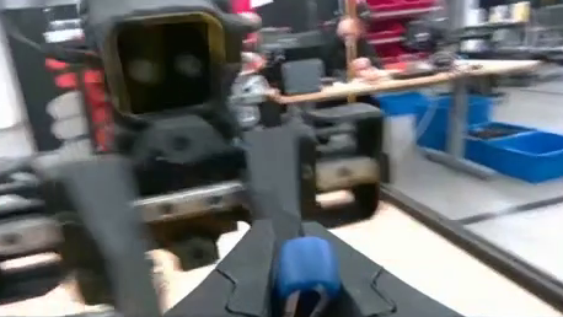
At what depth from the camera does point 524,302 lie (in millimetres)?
416

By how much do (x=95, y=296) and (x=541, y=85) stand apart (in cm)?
649.3

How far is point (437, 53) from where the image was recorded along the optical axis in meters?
2.981

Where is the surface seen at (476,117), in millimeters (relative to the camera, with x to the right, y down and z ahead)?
(1604, -340, 3457)

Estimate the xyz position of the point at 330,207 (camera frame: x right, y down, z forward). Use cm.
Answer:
(2.3, 2.4, 19.6)

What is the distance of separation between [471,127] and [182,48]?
11.967 feet

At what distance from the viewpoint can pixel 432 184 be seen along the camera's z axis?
2.905m

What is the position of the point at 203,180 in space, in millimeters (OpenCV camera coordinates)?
(-34, 9, 171)

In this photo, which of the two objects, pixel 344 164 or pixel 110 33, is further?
pixel 344 164

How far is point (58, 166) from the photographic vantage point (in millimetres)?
137

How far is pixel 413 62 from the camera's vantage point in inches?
111.85

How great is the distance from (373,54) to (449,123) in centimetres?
84.6

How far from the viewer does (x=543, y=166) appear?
2809 millimetres

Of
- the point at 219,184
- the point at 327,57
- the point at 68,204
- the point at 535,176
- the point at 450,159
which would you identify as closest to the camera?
the point at 68,204

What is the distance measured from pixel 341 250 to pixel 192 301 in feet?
0.120

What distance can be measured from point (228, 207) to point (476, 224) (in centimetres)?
245.5

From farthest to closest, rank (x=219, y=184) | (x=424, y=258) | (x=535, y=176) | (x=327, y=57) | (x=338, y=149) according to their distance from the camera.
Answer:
(x=535, y=176), (x=327, y=57), (x=424, y=258), (x=338, y=149), (x=219, y=184)

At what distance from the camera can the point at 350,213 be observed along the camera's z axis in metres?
0.197

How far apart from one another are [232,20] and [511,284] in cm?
42.7

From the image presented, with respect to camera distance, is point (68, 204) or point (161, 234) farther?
point (161, 234)

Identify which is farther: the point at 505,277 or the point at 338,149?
the point at 505,277

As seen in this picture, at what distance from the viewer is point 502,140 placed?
310.5 centimetres

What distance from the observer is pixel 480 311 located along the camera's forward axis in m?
0.406
